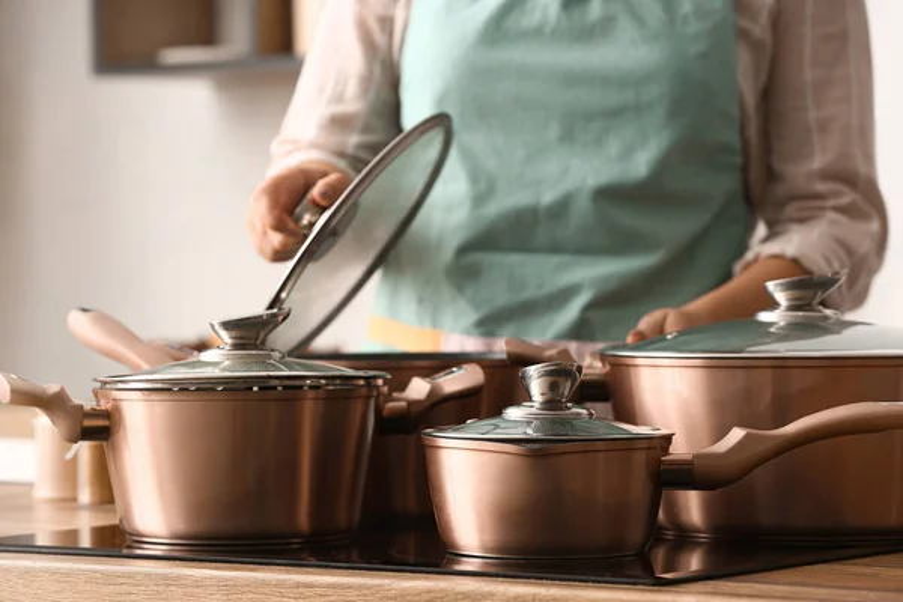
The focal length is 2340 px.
the copper pan rim at pixel (235, 396) length: 0.6 feet
true length of the copper saucepan at pixel (389, 449): 1.3 feet
the copper pot handle at pixel (115, 340) depth (from camera): 6.2 feet
